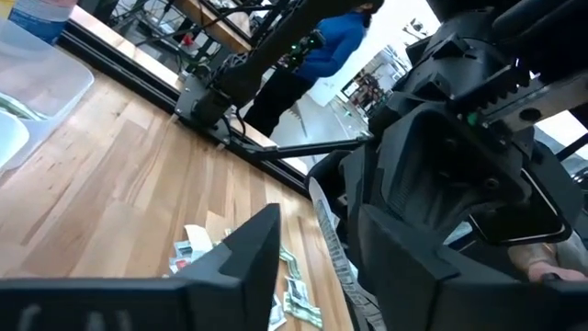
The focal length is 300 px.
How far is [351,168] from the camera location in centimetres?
15.2

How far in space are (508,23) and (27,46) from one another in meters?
0.476

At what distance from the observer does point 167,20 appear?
2.505 metres

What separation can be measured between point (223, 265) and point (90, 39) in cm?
62.5

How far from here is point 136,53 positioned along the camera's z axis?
62.5 cm

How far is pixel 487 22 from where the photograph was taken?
0.184 m

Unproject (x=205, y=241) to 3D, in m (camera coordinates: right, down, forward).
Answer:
(-0.128, 0.104, 0.421)

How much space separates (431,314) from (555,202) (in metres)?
0.138

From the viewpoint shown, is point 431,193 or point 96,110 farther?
point 96,110

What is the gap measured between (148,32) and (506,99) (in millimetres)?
2687

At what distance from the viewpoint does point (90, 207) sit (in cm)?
33.4

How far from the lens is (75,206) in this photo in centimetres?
32.3

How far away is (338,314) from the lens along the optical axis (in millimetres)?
530

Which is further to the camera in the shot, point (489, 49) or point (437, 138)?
point (489, 49)

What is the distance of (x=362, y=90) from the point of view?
195.43 inches

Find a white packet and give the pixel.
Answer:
[328, 229]

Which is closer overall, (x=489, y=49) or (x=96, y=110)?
(x=489, y=49)

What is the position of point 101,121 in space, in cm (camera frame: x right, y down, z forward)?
(-28.6, -6.8, 43.5)
